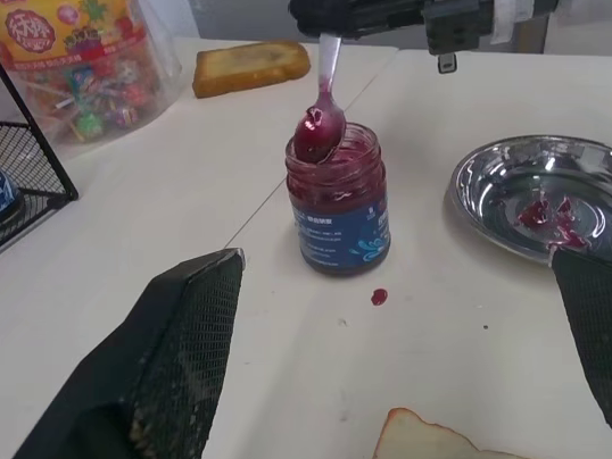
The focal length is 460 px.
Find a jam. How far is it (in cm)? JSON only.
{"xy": [338, 168], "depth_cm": 23.8}
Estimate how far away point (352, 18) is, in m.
0.24
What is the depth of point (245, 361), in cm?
24.0
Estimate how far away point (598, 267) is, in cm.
8.3
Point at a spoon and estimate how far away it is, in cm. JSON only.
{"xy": [327, 93], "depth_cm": 24.7}
